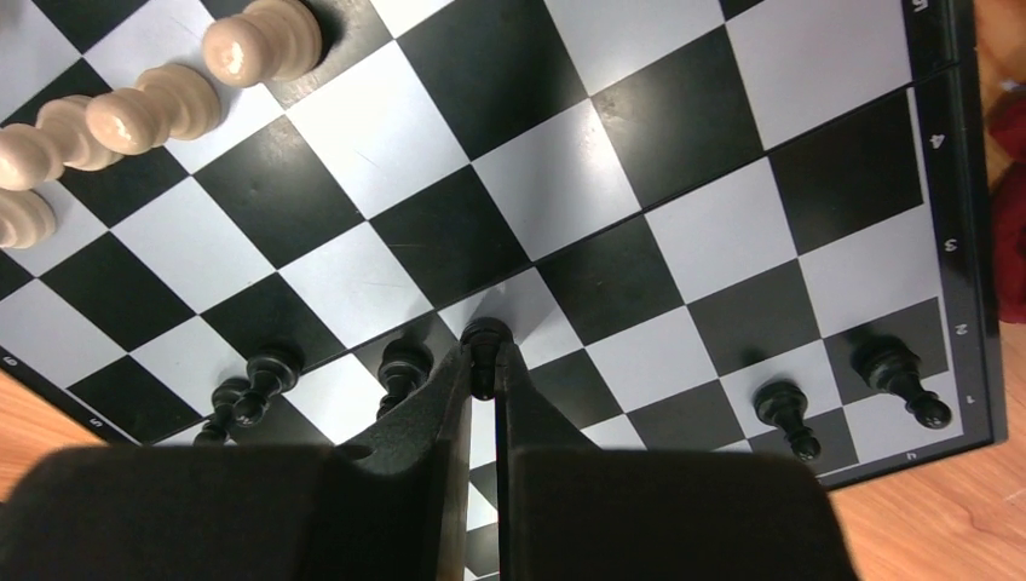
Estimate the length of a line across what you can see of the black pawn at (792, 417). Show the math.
Real span ≈ 2.2 cm
Edge pixels: (763, 388), (819, 444)
Apparent span = sqrt((819 - 763)^2 + (444 - 388)^2) = 79 px
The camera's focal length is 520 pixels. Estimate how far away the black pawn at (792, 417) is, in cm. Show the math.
Depth = focal length * real span / apparent span = 520 * 2.2 / 79 = 14.5 cm
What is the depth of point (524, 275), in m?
0.143
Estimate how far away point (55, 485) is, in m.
0.032
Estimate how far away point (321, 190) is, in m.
0.131
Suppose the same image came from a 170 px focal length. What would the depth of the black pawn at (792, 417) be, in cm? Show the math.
Depth = focal length * real span / apparent span = 170 * 2.2 / 79 = 4.7 cm
